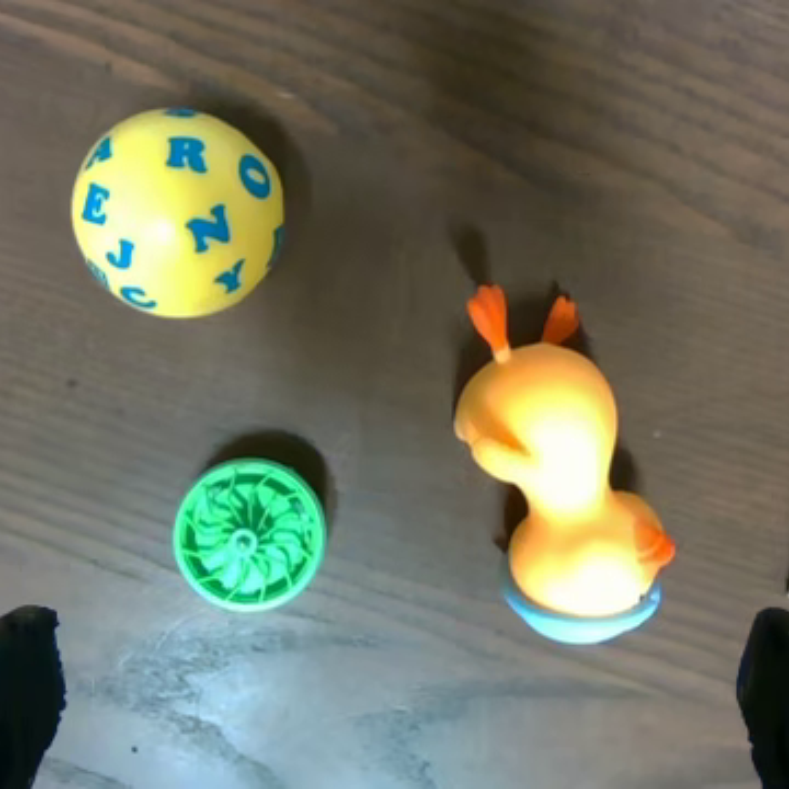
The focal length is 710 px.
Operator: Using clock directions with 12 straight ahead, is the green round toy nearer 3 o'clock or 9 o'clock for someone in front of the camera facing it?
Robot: 3 o'clock
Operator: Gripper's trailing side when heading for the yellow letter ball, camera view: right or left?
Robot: right
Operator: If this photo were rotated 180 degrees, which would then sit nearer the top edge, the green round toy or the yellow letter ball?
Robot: the green round toy
